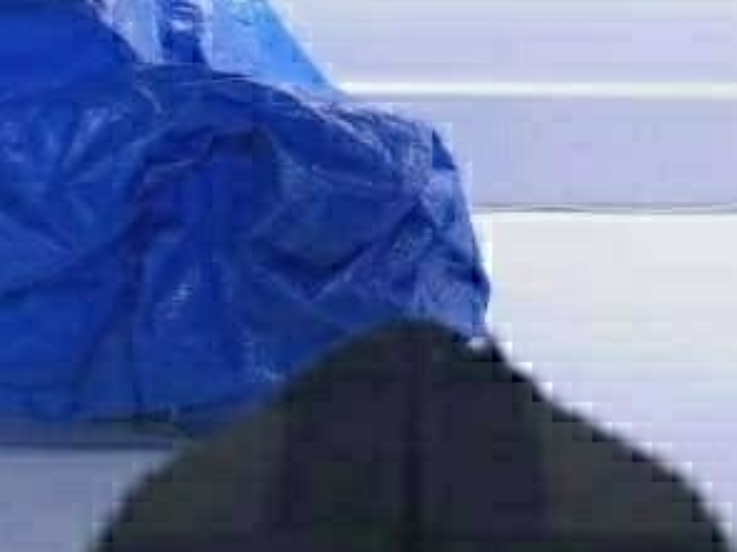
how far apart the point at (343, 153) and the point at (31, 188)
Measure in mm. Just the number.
155

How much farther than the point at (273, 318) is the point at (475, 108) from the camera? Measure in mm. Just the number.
332

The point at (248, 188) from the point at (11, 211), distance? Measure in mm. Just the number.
118

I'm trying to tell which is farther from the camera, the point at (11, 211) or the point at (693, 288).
point at (693, 288)

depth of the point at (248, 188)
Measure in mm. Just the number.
836

